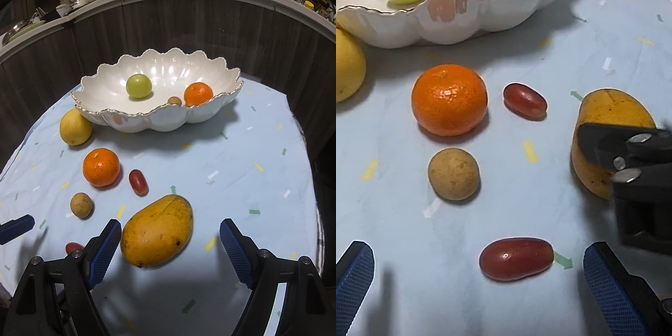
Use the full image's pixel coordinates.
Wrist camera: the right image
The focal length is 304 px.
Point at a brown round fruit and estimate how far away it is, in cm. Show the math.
Pixel: (454, 172)
Edges: (445, 148), (463, 201)
Apparent size = √((463 − 445)² + (201 − 148)²) = 56 px
Physical size ≈ 2.8 cm
Distance = focal length × physical size ÷ apparent size = 304 × 2.8 ÷ 56 = 15.2 cm
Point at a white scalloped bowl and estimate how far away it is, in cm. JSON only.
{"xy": [507, 16], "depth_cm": 20.1}
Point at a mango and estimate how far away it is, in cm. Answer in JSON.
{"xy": [610, 112], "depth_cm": 14.7}
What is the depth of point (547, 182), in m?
0.16
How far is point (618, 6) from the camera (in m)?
0.27
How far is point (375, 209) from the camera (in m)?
0.16
